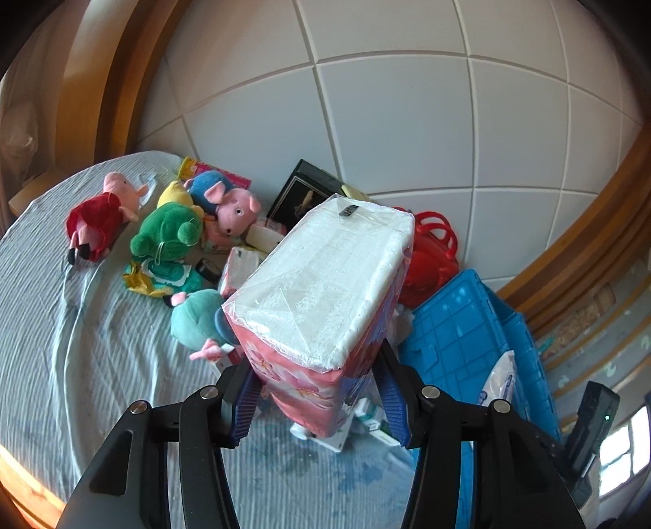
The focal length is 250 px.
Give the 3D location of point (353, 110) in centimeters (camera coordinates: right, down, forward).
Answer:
(8.7, -45.1, 56.6)

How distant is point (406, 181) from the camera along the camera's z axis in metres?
0.69

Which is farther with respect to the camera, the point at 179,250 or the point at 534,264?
the point at 534,264

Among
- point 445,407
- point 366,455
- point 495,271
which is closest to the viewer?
point 445,407

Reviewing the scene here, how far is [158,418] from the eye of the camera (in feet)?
0.22

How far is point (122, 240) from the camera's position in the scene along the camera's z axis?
39.0 cm

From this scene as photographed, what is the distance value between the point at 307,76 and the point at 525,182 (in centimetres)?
77.4

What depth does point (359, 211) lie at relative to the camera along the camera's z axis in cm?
11.4

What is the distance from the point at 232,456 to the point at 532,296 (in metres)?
1.18

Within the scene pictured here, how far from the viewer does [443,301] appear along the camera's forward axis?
0.54 m

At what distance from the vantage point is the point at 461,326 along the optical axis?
0.46 m

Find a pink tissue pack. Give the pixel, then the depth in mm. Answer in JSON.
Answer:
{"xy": [322, 285], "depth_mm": 83}

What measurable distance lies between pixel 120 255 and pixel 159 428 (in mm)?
469

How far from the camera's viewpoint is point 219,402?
0.249 ft

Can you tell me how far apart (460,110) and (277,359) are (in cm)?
77.7

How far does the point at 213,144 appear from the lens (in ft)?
2.13

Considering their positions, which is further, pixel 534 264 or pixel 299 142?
pixel 534 264

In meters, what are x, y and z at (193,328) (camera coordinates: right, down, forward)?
(-0.185, 0.074, 0.326)
